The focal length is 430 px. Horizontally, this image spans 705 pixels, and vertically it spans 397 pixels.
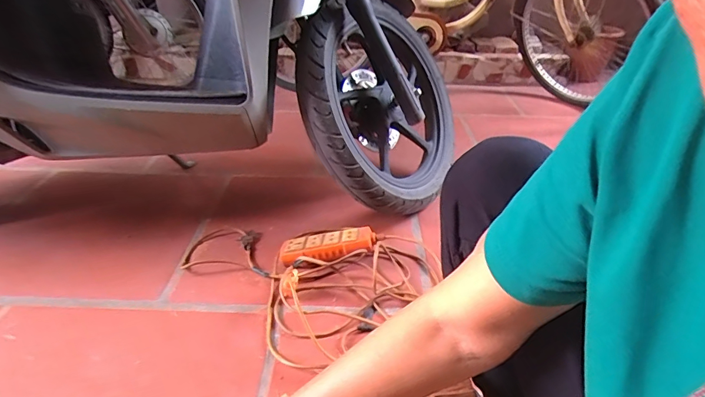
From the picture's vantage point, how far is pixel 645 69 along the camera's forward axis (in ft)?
0.67

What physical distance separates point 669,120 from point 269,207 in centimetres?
94.6

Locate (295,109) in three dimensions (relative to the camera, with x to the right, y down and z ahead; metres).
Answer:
(-0.212, -0.330, 1.576)

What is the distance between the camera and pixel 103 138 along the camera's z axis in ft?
2.54

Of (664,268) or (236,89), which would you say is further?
(236,89)

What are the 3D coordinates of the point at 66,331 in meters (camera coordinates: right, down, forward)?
(-0.498, 0.232, 0.740)

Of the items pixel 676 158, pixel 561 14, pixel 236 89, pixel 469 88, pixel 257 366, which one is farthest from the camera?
pixel 469 88

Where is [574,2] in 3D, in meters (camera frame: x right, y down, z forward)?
(0.819, -0.721, 1.568)

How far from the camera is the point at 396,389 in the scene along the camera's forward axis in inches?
13.45

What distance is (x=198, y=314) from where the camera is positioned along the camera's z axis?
78.5 centimetres

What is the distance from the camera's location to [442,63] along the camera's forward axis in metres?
1.98

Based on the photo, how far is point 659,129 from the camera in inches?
7.76

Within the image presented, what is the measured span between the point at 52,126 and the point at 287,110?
0.89 m

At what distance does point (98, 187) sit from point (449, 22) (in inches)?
53.59

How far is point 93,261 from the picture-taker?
915mm

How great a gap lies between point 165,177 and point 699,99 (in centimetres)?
119.5

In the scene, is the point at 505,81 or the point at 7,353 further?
the point at 505,81

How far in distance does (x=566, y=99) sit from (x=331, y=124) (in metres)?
1.43

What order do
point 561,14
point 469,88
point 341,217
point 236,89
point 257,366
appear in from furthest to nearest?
point 469,88, point 561,14, point 341,217, point 236,89, point 257,366

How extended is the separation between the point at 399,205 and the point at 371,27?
413 millimetres

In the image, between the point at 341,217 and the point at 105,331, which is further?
the point at 341,217

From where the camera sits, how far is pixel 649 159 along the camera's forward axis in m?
0.20

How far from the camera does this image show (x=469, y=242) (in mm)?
370
